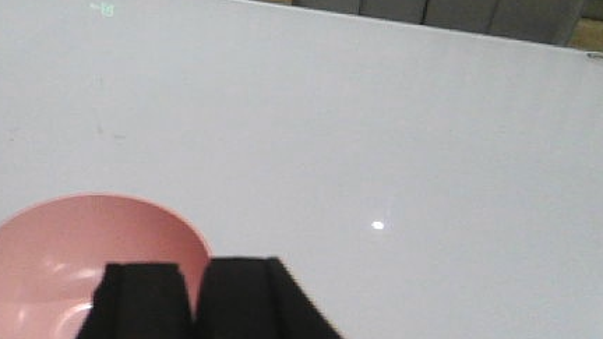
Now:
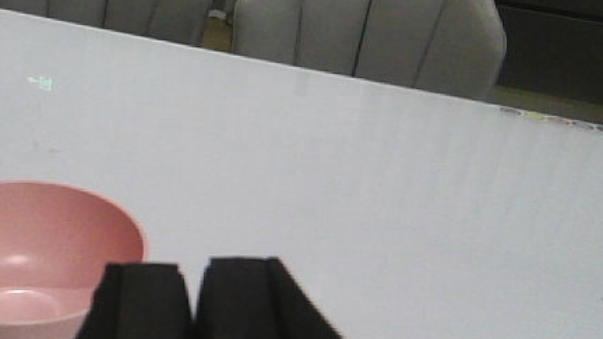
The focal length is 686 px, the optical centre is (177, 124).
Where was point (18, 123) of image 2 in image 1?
[81, 107]
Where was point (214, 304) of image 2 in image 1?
on the gripper
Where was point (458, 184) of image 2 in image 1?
[538, 154]
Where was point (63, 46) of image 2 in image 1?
[121, 11]
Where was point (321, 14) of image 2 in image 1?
out of view
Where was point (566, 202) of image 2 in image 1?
out of view
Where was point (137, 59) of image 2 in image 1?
[197, 21]
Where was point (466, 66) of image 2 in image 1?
out of view
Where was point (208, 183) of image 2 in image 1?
[273, 166]
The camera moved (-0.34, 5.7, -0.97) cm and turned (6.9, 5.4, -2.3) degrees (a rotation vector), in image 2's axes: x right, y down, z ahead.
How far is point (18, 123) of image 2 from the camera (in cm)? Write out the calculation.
In image 1: (81, 107)
Lens distortion: small
Without the rotation = (81, 107) rotated by (-6.9, -5.4, 2.3) degrees = (13, 185)
Parallax in y = 185 - 123 = 62 px
Pixels from centre = 185 - 124 = 61 px
Depth = (focal length × move down - pixels from centre × move ahead) / parallax = (686 × 5.7 - 61 × (-0.97)) / 62 = (3910.2 - (-59.17)) / 62 = 3969.37 / 62 = 64.0 cm
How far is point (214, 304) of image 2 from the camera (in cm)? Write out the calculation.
In image 1: it moves with the camera, so can't triangulate
Estimated depth ≈ 10.1 cm
